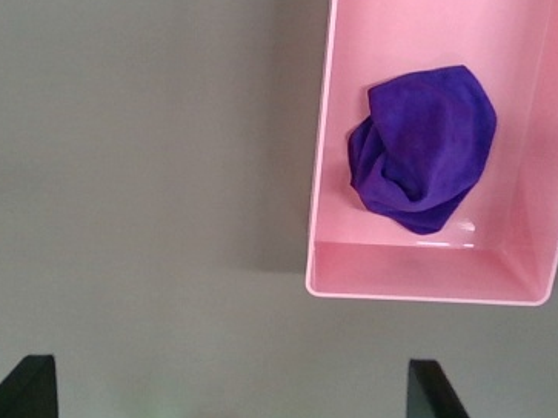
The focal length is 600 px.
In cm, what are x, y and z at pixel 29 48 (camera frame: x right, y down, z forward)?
(-24.6, -15.8, 57.1)

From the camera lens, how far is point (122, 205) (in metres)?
0.639

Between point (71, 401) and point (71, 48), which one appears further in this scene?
point (71, 401)

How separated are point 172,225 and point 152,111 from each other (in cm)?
12.8

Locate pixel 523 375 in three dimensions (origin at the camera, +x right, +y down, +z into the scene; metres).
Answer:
(0.298, 0.202, 0.743)

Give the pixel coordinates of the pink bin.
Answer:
[328, 120]

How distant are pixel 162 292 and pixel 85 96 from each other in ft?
0.774

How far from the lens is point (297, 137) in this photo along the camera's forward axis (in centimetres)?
61.7

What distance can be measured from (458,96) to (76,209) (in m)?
0.419

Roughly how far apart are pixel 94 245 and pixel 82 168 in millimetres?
89

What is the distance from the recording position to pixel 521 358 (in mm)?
734

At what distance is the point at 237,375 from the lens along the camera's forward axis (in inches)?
28.80

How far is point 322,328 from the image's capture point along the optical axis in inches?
27.91

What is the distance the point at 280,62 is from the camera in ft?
1.920

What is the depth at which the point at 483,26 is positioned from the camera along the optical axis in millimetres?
578

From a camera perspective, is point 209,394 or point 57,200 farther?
point 209,394

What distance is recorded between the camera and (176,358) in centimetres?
71.9

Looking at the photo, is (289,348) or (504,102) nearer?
(504,102)
